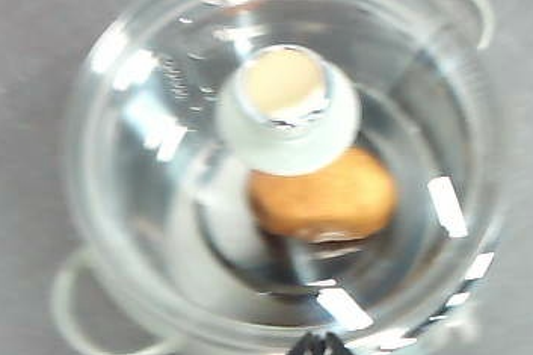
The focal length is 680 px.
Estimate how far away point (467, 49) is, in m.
0.399
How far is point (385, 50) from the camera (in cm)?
42.3
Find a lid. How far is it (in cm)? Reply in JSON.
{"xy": [366, 65], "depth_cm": 43.5}
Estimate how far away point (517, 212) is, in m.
0.509
